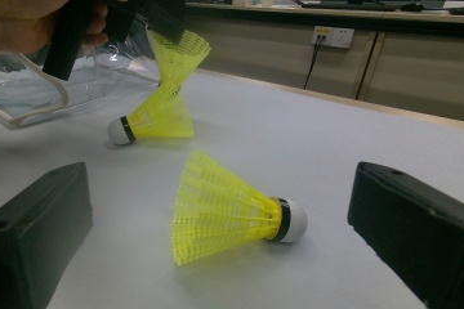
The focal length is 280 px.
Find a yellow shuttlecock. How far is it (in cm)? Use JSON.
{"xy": [179, 57], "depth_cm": 29.3}
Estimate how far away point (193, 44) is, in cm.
29.9
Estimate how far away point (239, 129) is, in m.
0.320
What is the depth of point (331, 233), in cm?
18.5
